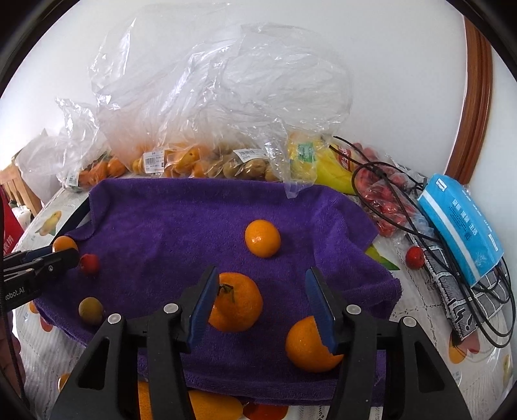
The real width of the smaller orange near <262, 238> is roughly 3.3 cm.
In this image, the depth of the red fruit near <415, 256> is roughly 17.4 cm.
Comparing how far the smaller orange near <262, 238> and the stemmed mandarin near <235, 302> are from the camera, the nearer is the stemmed mandarin.
